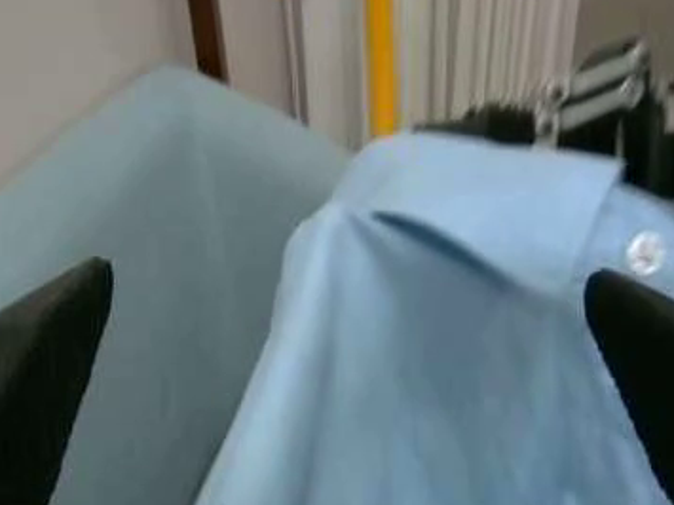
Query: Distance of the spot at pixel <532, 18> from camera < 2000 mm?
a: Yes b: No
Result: a
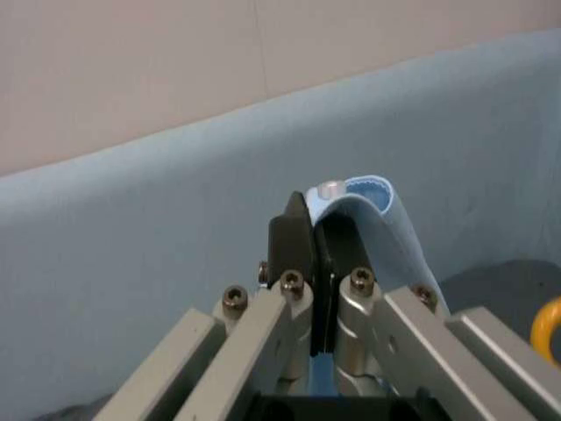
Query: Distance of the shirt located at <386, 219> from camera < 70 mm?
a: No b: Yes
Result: a
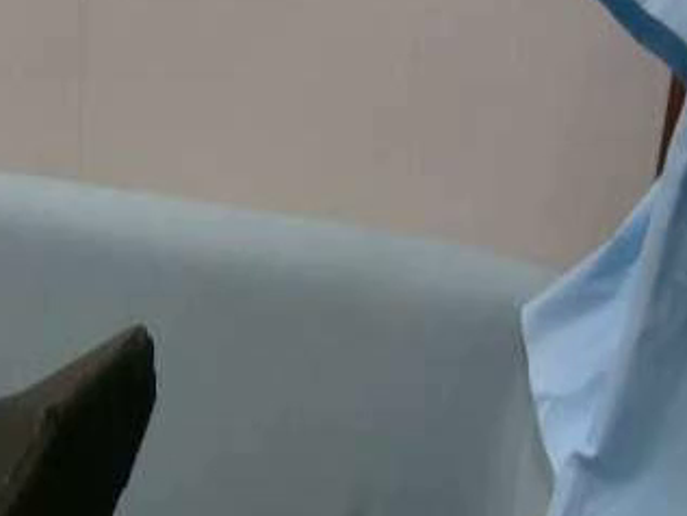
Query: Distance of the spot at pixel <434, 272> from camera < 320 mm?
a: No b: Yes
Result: a
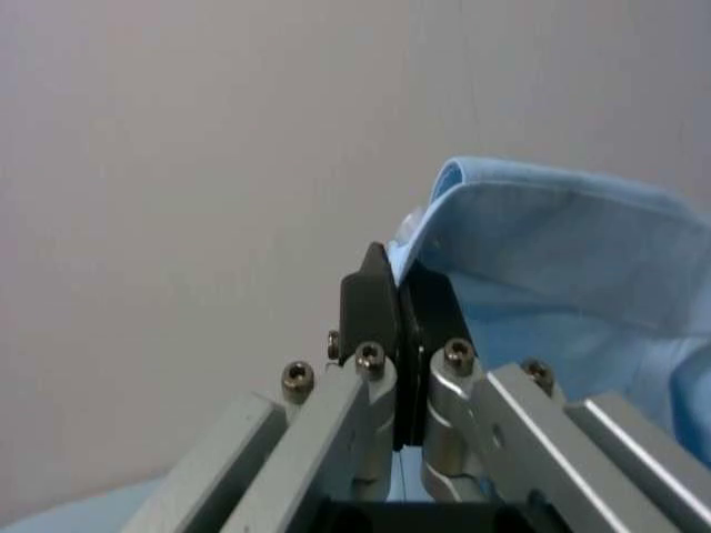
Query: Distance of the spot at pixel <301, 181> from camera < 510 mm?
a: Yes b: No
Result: b
